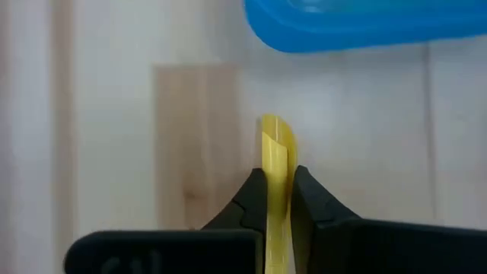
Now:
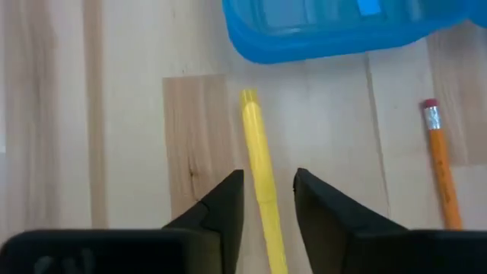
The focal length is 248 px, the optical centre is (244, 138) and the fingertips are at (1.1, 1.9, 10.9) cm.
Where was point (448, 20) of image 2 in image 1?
out of view
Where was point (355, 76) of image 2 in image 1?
[410, 72]
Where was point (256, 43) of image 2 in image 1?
[282, 23]
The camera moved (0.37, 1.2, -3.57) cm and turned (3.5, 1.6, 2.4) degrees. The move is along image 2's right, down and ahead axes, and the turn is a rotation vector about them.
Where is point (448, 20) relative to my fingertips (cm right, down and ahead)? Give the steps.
Same point in image 1: out of view, so can't triangulate
Estimated depth ≈ 13.2 cm
Right of the camera ≈ 11.0 cm
Down from the camera ≈ -6.4 cm
From the fingertips = (right, down, depth) - fingertips = (11.0, -6.4, 13.2) - (1.1, 1.9, 10.9) = (9.9, -8.3, 2.3) cm
Between the fingers? no
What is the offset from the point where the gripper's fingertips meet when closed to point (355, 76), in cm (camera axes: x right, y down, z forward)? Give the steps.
Same point in image 1: (410, 72)
Lens distortion: small
Corrected for the turn = (410, 72) rotated by (-3.5, -1.6, -2.4) degrees = (395, 83)
Disparity in x = 395 - 355 = 40 px
Pixels from centre = 395 - 244 = 151 px
Depth = (focal length · move right - pixels from centre · move ahead) / disparity = (248 · 0.37 - 151 · (-3.57)) / 40 = (91.76 - (-539.07)) / 40 = 630.83 / 40 = 15.8 cm
Right of the camera = (x - centre x) · depth / focal length = (355 - 244) · 15.8 / 248 = 7.1 cm
Down from the camera = (y - centre y) · depth / focal length = (76 - 138) · 15.8 / 248 = -4.0 cm
From the fingertips = (right, down, depth) - fingertips = (7.1, -4.0, 15.8) - (1.1, 1.9, 10.9) = (6.0, -5.9, 4.9) cm
Between the fingers? no
